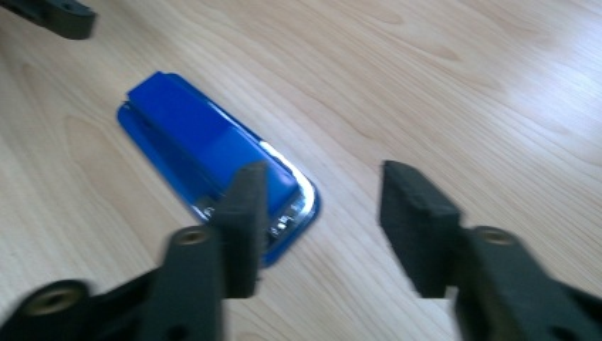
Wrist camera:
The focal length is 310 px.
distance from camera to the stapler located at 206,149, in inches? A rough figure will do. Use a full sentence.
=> From the lens, the stapler located at 206,149 is about 7 inches away.
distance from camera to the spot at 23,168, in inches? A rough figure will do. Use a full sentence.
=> From the lens, the spot at 23,168 is about 7 inches away.
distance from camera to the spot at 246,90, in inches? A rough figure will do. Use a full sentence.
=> From the lens, the spot at 246,90 is about 8 inches away.
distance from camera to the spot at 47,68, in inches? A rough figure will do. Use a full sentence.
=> From the lens, the spot at 47,68 is about 8 inches away.
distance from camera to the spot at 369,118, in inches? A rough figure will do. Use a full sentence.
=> From the lens, the spot at 369,118 is about 8 inches away.
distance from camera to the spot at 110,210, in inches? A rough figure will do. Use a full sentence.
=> From the lens, the spot at 110,210 is about 7 inches away.
